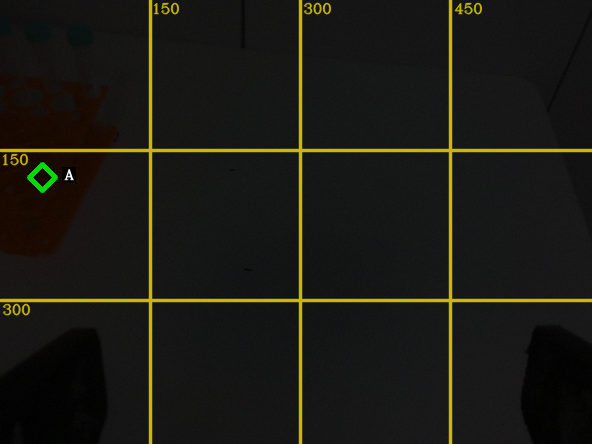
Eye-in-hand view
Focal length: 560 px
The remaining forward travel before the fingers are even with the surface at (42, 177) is 34.2 cm.
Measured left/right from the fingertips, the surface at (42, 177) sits 20.9 cm to the left.
